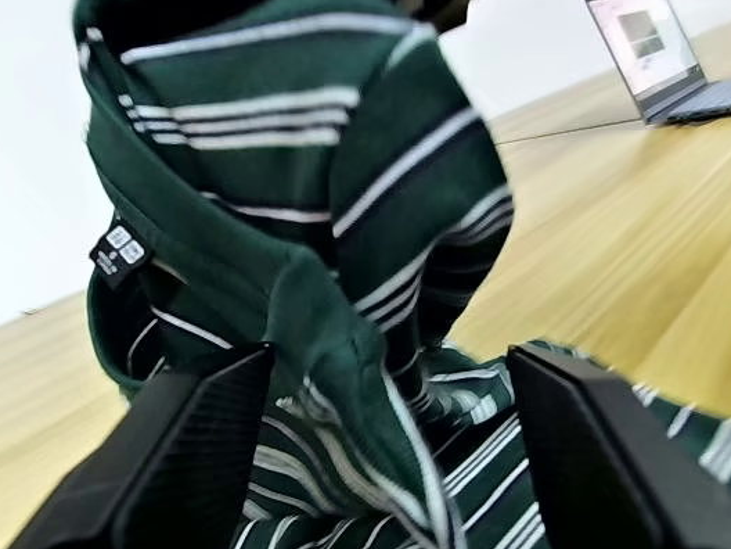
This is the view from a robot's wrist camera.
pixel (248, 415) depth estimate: 83 mm.
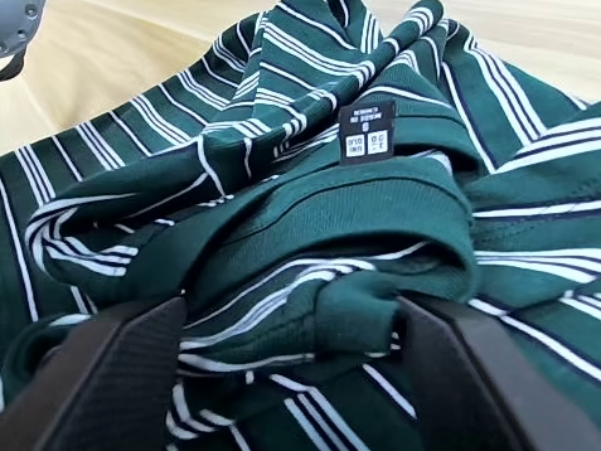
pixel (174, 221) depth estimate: 162 mm.
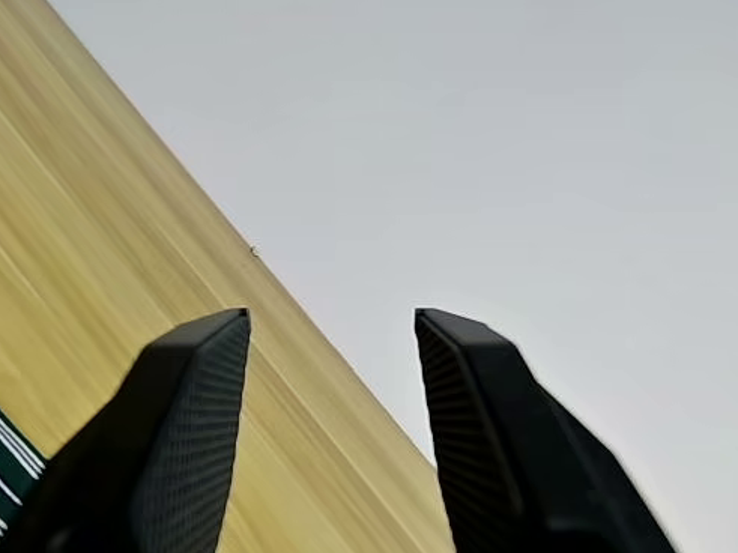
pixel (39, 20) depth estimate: 674 mm.
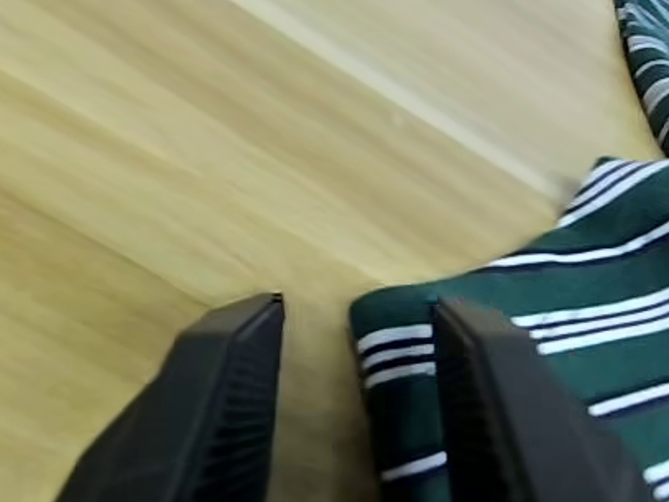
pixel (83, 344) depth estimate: 88 mm.
